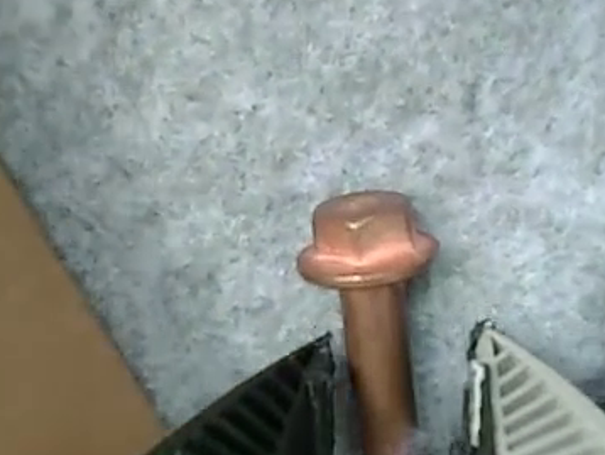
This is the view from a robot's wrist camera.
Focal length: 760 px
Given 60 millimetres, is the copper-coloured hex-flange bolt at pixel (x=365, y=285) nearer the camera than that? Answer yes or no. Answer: no
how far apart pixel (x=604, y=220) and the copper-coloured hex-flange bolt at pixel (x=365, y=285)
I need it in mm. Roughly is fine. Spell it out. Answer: thirty-six millimetres
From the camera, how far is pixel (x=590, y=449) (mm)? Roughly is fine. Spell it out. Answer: ninety-three millimetres
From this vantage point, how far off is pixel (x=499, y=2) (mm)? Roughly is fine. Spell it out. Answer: one hundred two millimetres
